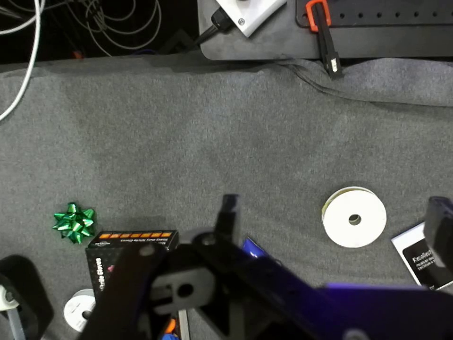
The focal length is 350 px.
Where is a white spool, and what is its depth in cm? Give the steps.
Position in the image: (355, 216)
Edges: (327, 234), (380, 199)
Span in the image = sqrt((380 - 327)**2 + (234 - 199)**2) = 64 px
Actual span ~ 10.2 cm
Distance from the camera = focal length * actual span / span in the image = 350 * 10.2 / 64 = 55.8 cm
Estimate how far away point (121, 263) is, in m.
0.101
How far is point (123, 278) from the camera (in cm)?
9.4
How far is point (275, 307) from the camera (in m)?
0.079
